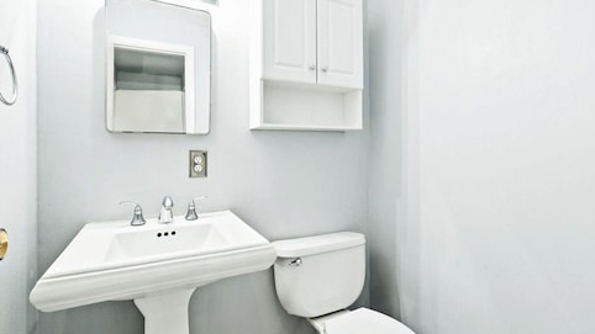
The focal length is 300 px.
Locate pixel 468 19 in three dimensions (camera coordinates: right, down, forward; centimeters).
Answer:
(71, -62, 133)

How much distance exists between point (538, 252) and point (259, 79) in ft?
4.12

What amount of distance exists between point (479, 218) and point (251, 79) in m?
1.16

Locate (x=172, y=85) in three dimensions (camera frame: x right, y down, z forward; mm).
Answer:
(-539, -346, 1263)

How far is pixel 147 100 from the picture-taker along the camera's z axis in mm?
1214

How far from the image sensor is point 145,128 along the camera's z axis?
1203 millimetres

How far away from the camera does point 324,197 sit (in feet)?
5.47

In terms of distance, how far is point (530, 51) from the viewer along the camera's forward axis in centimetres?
113

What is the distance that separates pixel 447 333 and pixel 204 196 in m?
1.26

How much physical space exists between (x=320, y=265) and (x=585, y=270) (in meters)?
0.92

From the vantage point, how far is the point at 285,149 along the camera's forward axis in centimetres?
154

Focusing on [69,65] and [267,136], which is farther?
[267,136]

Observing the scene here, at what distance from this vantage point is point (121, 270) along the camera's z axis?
2.36 feet

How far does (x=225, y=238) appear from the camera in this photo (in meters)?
1.06

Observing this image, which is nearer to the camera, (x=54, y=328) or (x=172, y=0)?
(x=54, y=328)

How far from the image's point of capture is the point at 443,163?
1.40m

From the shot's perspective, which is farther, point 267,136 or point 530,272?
point 267,136

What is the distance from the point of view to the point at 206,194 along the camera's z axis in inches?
52.5

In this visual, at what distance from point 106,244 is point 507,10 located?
1669 millimetres

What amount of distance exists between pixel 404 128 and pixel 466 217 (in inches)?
21.0

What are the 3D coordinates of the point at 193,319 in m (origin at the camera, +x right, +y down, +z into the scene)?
(-0.48, 0.70, 1.30)
